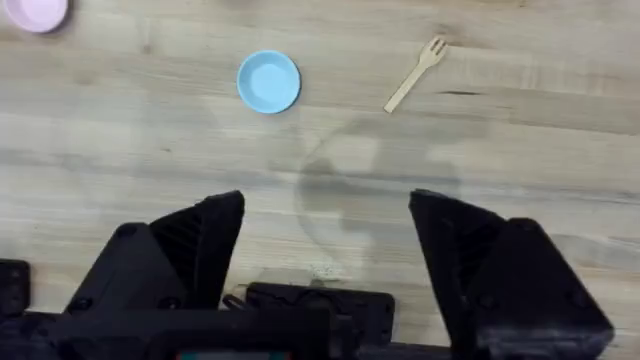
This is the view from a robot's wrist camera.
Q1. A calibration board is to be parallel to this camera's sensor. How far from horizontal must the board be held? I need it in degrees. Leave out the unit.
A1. 7

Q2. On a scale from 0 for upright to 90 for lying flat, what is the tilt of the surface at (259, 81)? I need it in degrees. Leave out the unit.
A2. 89

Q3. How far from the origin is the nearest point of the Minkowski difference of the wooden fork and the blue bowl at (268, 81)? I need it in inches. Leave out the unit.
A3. 4.3

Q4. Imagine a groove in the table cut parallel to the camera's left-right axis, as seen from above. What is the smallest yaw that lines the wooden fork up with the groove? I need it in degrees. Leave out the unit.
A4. 48

